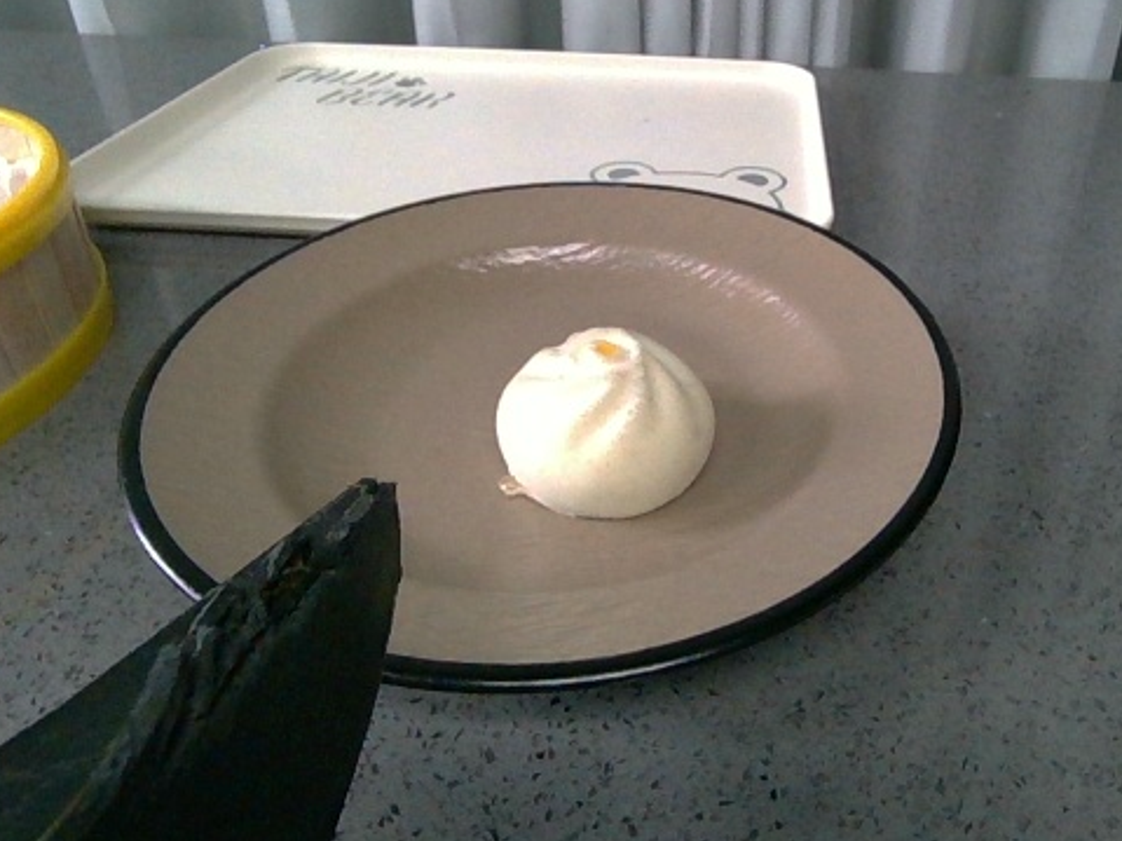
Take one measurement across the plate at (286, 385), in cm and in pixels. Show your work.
True size ≈ 20.8 cm
Opposite edges: (120, 468), (958, 403)
Size in pixels = √((958 − 120)² + (468 − 403)²) = 841 px
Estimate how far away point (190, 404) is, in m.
0.25
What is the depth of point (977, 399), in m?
0.33
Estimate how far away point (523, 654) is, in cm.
18.1
